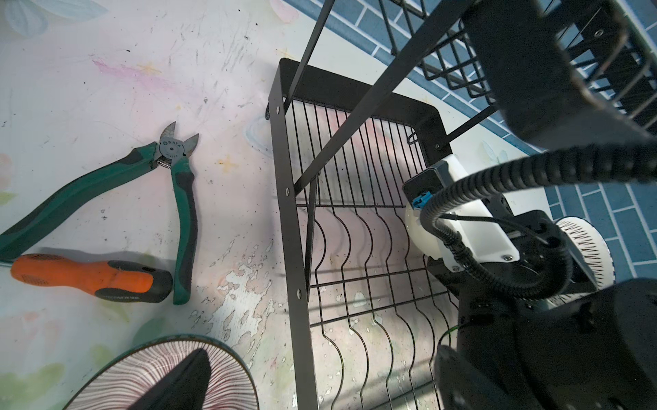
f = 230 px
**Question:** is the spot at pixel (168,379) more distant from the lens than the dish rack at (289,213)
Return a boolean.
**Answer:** False

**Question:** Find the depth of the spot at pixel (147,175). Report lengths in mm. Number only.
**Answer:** 238

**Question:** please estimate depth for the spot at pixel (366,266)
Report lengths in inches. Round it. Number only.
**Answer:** 12

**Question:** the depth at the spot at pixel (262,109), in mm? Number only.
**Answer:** 322

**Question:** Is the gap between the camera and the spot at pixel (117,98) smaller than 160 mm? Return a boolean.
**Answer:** False

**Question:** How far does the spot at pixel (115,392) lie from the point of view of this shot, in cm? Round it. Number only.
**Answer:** 16

